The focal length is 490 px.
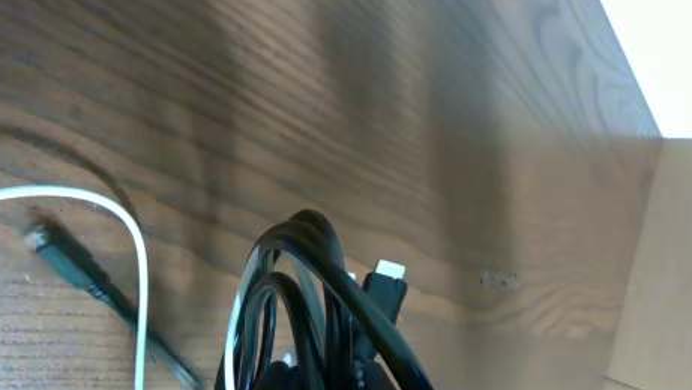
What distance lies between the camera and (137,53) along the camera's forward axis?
175 mm

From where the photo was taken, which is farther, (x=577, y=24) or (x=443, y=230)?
(x=577, y=24)

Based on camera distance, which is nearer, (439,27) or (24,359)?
(24,359)

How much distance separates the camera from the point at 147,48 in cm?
17.8

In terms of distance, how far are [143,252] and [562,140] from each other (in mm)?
436

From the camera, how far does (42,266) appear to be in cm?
15.9

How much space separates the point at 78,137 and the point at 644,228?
2.892ft

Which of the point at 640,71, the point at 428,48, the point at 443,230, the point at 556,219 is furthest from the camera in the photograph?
the point at 640,71

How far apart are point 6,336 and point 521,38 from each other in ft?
1.279

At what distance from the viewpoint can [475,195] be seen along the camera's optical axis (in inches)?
14.86

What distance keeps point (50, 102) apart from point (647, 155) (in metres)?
0.842

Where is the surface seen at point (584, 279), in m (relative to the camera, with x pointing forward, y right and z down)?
(0.629, 0.305, 0.109)

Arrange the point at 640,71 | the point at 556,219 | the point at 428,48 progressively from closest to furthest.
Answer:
the point at 428,48, the point at 556,219, the point at 640,71

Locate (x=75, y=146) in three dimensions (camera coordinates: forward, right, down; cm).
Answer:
(16.3, -9.2, -1.7)

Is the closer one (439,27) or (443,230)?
(439,27)

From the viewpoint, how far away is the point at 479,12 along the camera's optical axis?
0.345m

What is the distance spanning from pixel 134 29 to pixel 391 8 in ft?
0.491

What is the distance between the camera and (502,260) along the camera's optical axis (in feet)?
1.416

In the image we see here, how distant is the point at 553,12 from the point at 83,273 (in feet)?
1.400

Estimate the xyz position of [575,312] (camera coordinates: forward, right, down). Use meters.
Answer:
(0.622, 0.292, 0.150)

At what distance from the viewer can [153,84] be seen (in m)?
0.181

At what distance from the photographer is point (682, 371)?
0.736m

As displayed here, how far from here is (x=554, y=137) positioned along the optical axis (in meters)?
0.480
